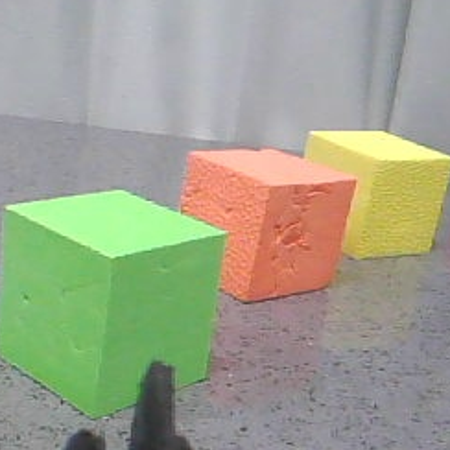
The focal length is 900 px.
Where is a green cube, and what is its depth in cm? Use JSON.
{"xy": [109, 273], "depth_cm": 30.0}
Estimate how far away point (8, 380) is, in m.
0.337
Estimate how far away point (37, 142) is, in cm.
69.4
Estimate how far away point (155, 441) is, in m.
0.109
